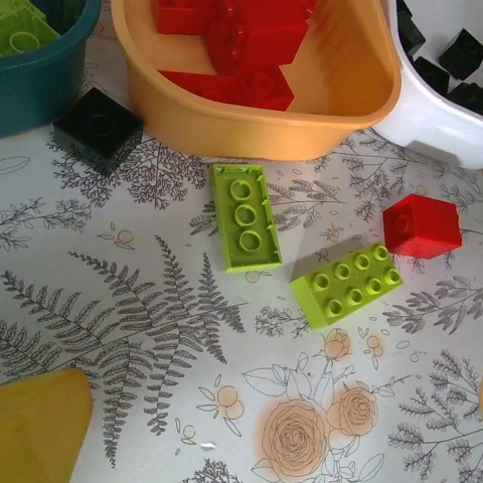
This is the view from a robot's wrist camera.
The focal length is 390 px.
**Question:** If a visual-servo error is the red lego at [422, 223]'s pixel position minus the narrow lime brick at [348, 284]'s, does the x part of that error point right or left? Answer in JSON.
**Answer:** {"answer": "right"}

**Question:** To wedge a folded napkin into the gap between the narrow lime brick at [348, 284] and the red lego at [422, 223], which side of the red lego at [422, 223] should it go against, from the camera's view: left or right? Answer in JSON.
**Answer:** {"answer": "left"}

